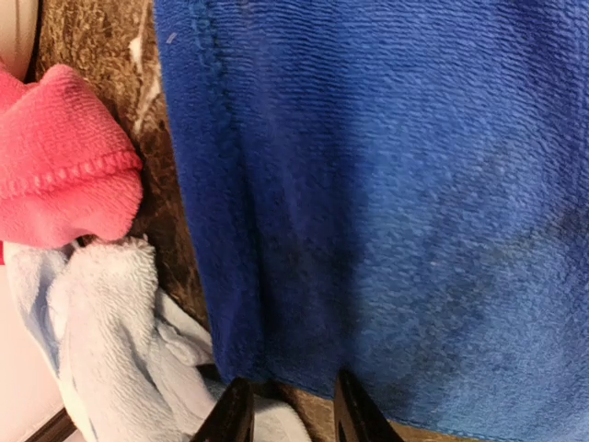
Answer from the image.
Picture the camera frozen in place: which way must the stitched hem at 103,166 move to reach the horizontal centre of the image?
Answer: Right
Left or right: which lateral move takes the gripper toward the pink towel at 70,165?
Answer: Left
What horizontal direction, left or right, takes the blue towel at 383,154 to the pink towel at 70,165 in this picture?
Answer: Left
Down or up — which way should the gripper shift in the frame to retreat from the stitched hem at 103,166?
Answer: Down
